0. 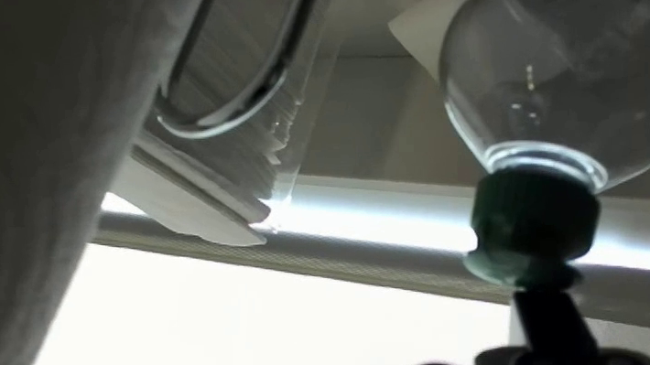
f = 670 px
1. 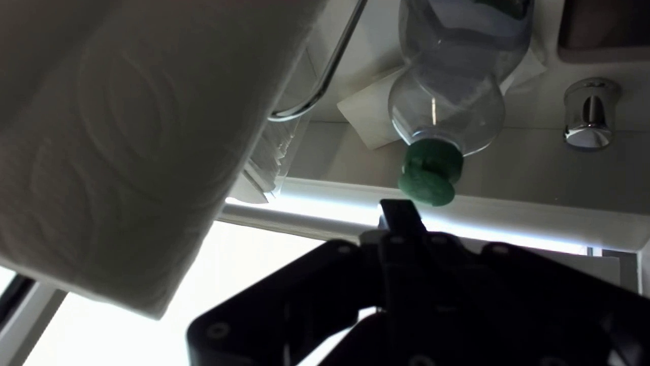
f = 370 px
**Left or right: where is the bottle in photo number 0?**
right

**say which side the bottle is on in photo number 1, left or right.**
right

